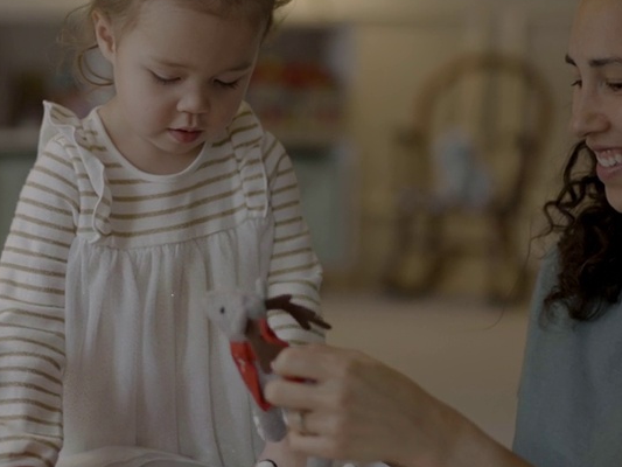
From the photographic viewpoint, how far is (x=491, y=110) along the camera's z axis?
5.51 metres

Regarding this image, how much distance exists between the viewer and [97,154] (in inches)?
49.7

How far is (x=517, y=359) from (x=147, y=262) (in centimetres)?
351

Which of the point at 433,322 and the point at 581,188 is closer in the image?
the point at 581,188

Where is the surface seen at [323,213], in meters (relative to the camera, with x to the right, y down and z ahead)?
(0.05, -0.08, 5.37)

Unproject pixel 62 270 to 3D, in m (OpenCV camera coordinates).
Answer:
(-0.23, 0.03, 1.22)

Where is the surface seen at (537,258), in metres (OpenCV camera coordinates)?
(0.26, 0.03, 1.57)

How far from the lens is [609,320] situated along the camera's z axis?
1.25 metres

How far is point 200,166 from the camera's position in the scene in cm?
130

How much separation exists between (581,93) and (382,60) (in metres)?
4.33

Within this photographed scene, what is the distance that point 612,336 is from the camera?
1.24 metres

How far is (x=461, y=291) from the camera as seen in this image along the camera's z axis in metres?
5.55

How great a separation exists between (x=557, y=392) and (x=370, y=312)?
3937 millimetres

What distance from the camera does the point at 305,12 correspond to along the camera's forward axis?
5365 millimetres

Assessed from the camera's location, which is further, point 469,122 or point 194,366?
point 469,122

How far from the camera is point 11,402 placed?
1.11 m

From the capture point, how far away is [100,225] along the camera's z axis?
4.03 feet

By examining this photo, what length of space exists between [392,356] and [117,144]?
330cm

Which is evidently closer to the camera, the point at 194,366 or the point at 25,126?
the point at 194,366

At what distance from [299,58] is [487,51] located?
2.48ft

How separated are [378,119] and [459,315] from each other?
87 cm
